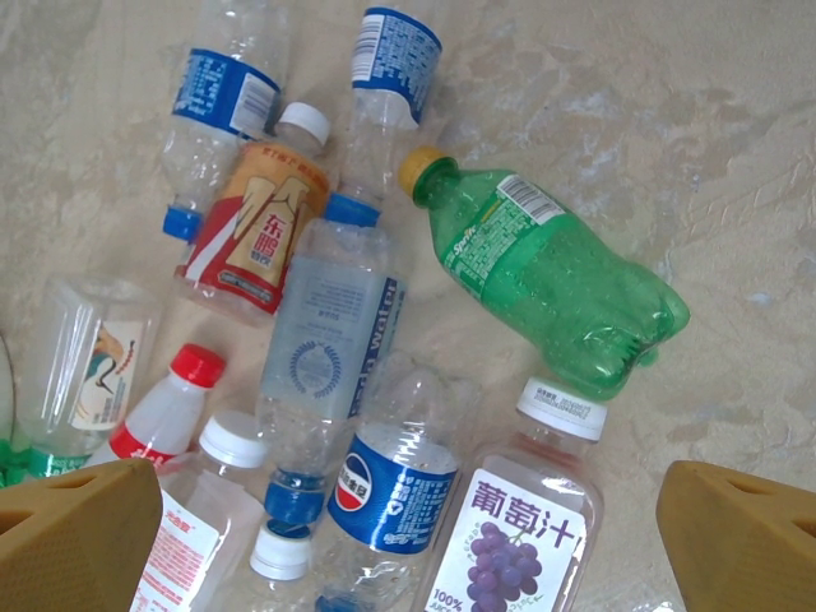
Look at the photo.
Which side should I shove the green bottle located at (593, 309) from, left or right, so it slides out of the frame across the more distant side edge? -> Right.
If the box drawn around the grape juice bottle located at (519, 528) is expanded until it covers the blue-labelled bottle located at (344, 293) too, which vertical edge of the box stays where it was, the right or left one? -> Right.
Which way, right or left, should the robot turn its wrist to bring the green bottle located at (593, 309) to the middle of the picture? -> Right.
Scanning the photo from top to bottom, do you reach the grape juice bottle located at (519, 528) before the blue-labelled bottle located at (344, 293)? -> No.
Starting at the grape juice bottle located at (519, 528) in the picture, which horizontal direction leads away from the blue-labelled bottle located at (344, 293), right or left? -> Right.
